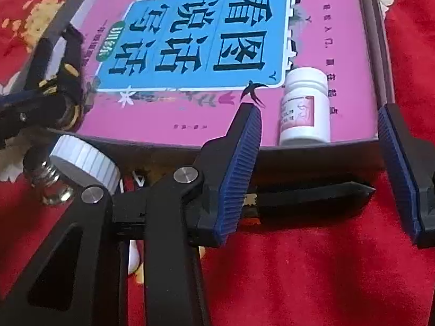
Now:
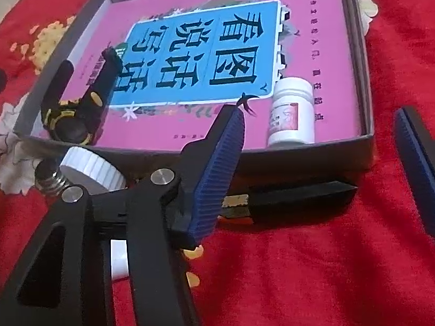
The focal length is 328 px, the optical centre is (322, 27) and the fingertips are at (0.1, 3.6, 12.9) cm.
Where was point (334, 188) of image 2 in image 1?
[349, 189]
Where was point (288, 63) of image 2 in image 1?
[299, 51]
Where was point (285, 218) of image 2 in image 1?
[295, 220]
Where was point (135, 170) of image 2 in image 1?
[130, 163]
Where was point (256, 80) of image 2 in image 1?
[264, 68]
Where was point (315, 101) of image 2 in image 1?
[329, 93]
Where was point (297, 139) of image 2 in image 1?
[314, 136]
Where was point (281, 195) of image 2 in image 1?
[291, 195]
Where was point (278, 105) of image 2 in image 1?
[292, 97]
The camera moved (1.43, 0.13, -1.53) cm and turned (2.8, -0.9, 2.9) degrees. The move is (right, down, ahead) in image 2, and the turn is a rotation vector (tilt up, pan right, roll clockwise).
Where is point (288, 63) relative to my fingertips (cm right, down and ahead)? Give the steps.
In image 1: (299, 51)
Lens distortion: small
Corrected for the turn = (299, 51) rotated by (-2.8, 0.9, -2.9) degrees = (306, 68)
Shift in x = 306 − 288 = 18 px
Pixels from centre = 306 − 322 = -16 px
Depth = (focal length × move right − pixels from centre × move ahead) / shift = (328 × 1.43 − (-16) × (-1.53)) / 18 = (469.04 − 24.48) / 18 = 444.56 / 18 = 24.7 cm
Right of the camera = (x − centre x) × depth / focal length = (288 − 322) × 24.7 / 328 = -2.6 cm
Down from the camera = (y − centre y) × depth / focal length = (63 − 27) × 24.7 / 328 = 2.7 cm
Offset = (right, down, depth) − fingertips = (-2.6, 2.7, 24.7) − (0.1, 3.6, 12.9) = (-2.7, -0.9, 11.8) cm
Between the fingers? no
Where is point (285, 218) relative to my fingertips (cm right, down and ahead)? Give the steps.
In image 1: (295, 220)
Lens distortion: too large to triangulate
Estimated depth ≈ 16.6 cm
Right of the camera ≈ -2.1 cm
Down from the camera ≈ 11.1 cm
Offset = (right, down, depth) − fingertips = (-2.1, 11.1, 16.6) − (0.1, 3.6, 12.9) = (-2.2, 7.5, 3.7) cm
Between the fingers? no
